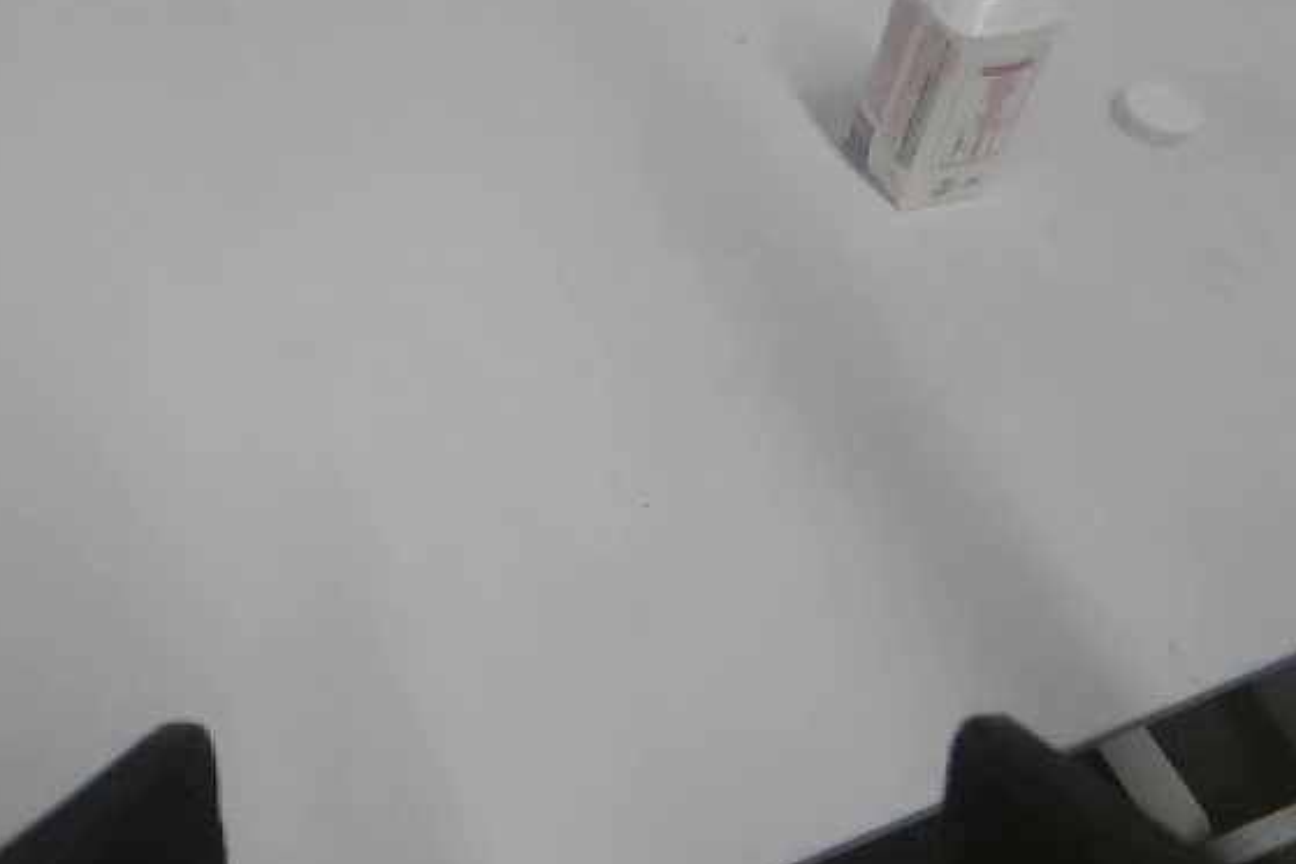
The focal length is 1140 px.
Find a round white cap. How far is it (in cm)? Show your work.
Position in the image: (1151, 112)
Opposite edges: (1117, 95), (1194, 133)
Size in the image = √((1194 - 1117)² + (133 - 95)²) = 86 px
Physical size ≈ 4.2 cm
Distance = focal length · physical size / size in the image = 1140 · 4.2 / 86 = 55.7 cm
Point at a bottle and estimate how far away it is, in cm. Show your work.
Position in the image: (977, 19)
Opposite edges: (880, 49), (1025, 97)
Size in the image = √((1025 - 880)² + (97 - 49)²) = 153 px
Physical size ≈ 6.6 cm
Distance = focal length · physical size / size in the image = 1140 · 6.6 / 153 = 49.2 cm
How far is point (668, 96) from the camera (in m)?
0.577
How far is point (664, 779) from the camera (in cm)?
36.5
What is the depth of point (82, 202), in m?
0.510
